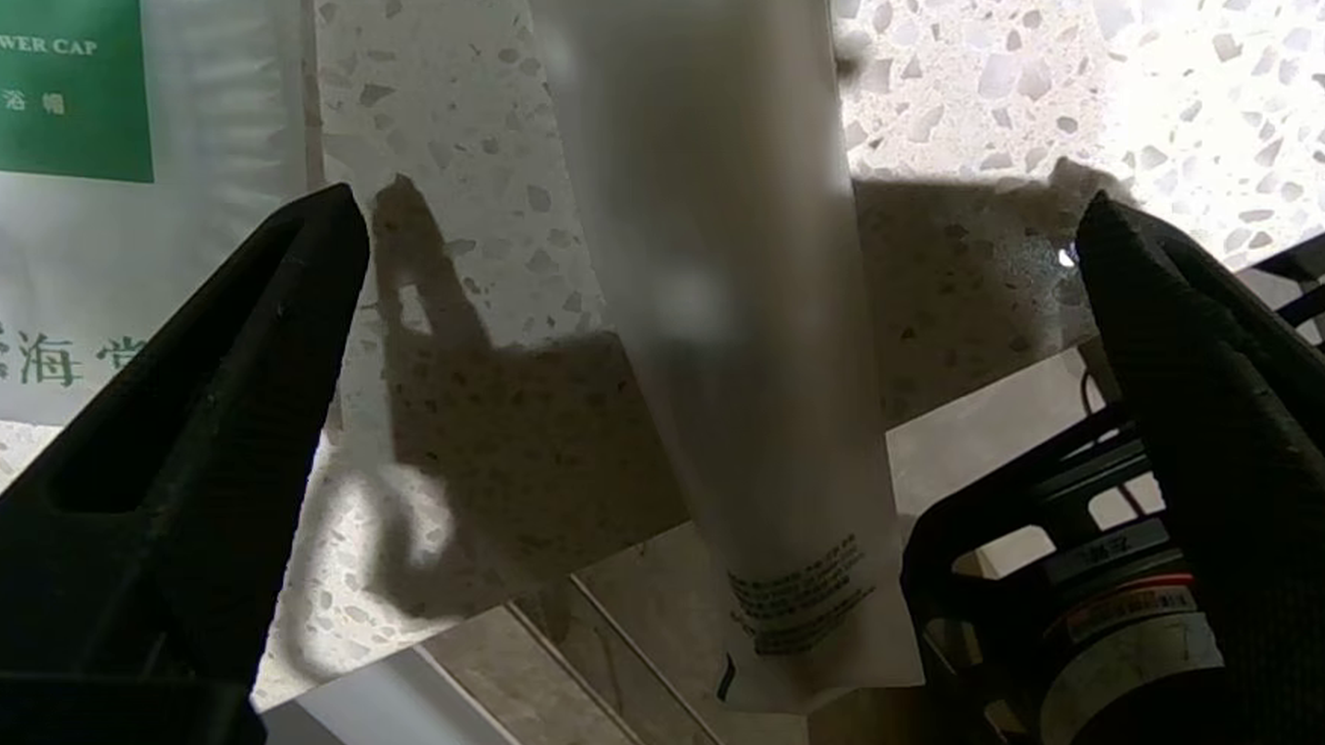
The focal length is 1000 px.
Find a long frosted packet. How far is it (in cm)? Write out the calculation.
Location: (704, 173)
Opposite edges: (582, 222), (852, 186)
Span in the image = sqrt((852 - 582)**2 + (222 - 186)**2) = 272 px
Real span ~ 3.8 cm
Depth = focal length * real span / span in the image = 1000 * 3.8 / 272 = 14.0 cm
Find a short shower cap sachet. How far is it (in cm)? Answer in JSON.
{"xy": [21, 65], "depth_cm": 12.8}
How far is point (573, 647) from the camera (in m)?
0.578
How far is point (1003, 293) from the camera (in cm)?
14.6
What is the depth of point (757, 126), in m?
0.128
